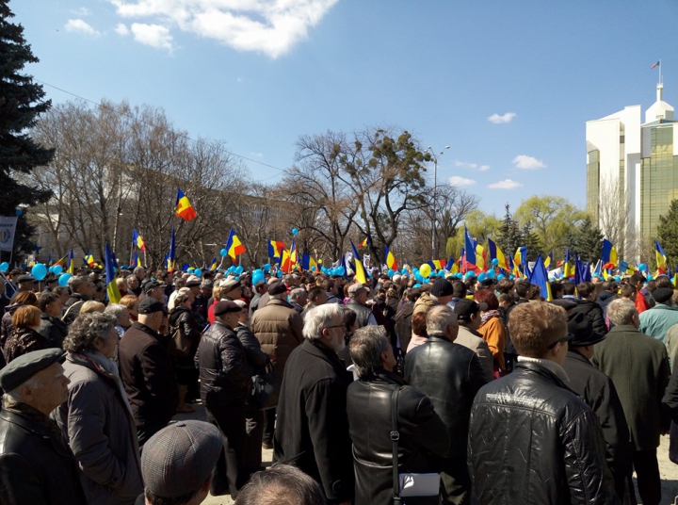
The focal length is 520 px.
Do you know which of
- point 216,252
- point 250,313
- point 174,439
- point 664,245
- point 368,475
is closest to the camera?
point 174,439

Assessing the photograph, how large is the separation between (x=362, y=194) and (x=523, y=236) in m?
22.2

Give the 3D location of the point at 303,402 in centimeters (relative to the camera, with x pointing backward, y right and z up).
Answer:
(-353, -24, -103)

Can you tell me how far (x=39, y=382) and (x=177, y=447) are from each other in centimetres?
135

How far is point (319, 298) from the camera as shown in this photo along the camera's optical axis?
7.51m

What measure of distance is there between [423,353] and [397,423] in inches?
43.2

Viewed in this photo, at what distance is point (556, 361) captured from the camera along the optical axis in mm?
2639

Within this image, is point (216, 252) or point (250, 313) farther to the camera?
point (216, 252)

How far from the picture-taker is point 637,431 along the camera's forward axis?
446 cm

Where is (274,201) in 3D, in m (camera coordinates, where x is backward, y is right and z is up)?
(-43.53, -5.42, 4.32)

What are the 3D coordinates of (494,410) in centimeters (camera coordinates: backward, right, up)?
(-260, 78, -79)

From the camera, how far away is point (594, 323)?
679cm

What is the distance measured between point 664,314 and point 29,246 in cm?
2422

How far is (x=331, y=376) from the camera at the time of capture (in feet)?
11.4

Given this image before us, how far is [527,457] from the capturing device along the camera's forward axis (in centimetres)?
243

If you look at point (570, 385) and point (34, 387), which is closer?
point (34, 387)

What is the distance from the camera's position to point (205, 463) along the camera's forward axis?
1720 millimetres

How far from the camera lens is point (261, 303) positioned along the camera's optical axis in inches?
342

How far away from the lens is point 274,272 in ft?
72.2

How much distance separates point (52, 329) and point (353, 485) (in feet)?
12.6

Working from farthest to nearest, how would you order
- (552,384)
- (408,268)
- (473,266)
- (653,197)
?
(653,197) > (408,268) > (473,266) > (552,384)

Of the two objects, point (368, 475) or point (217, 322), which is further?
point (217, 322)

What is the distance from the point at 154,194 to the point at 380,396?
3327 centimetres
